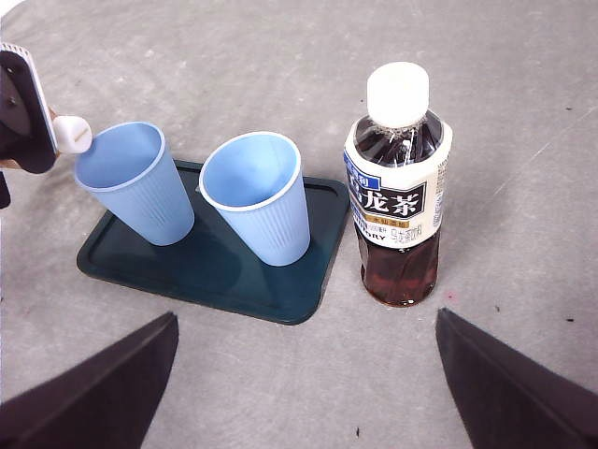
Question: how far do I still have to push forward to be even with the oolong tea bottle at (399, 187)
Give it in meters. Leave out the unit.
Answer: 0.119

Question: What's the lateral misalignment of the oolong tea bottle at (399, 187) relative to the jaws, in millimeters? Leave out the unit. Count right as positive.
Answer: +51

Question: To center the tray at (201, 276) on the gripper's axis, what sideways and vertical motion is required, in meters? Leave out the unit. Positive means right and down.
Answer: (-0.102, +0.124)

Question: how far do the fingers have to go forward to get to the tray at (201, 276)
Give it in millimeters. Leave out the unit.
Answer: 259

